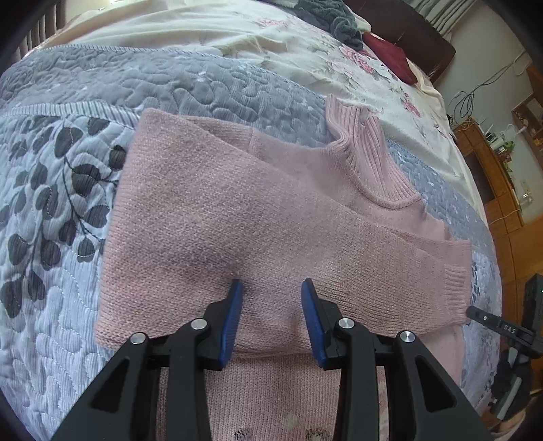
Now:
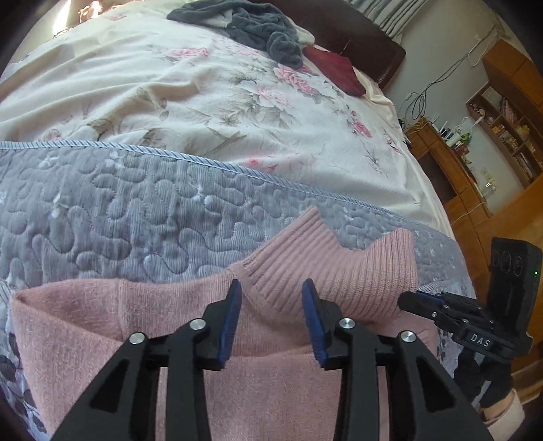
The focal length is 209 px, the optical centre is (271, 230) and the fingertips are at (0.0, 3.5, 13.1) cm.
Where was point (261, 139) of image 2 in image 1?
[341, 87]
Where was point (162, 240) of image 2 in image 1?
[281, 119]
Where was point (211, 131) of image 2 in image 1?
[307, 73]
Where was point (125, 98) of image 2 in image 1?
[239, 38]
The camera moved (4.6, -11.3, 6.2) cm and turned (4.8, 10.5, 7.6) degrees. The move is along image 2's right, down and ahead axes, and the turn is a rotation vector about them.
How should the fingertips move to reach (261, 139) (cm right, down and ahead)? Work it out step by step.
Match in image 1: (341, 87)
Lens distortion: too large to triangulate
Depth ≈ 25.3 cm
Right of the camera ≈ -1.2 cm
Down from the camera ≈ -11.9 cm
Offset = (right, down, depth) - fingertips = (-1.2, -11.9, 25.3) - (0.0, 3.5, 13.1) = (-1.2, -15.4, 12.2) cm
Would the fingertips close on that exact spot? no
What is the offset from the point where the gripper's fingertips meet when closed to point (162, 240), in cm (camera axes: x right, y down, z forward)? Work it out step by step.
Match in image 1: (281, 119)
Lens distortion: too large to triangulate
Depth ≈ 15.5 cm
Right of the camera ≈ -8.9 cm
Down from the camera ≈ 0.8 cm
Offset = (right, down, depth) - fingertips = (-8.9, 0.8, 15.5) - (0.0, 3.5, 13.1) = (-8.9, -2.7, 2.4) cm
Would the fingertips close on that exact spot? no
